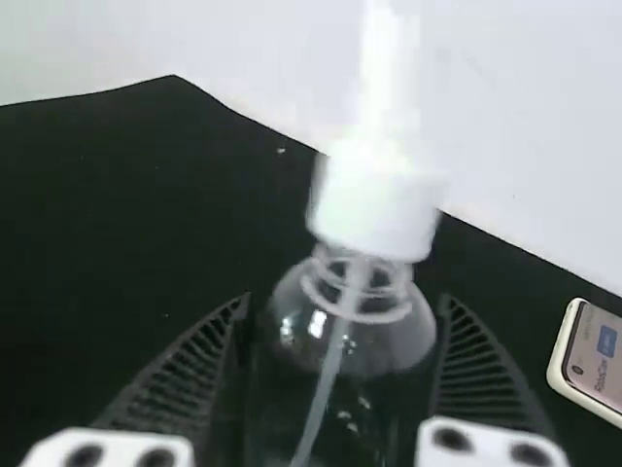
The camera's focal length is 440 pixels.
| the phone at column 588, row 361 depth value | 0.210 metres |
| estimated 3D distance, the surface at column 470, row 285 to the surface at column 207, row 257 | 0.154 metres |
| the surface at column 207, row 257 distance from lens | 0.238 metres |
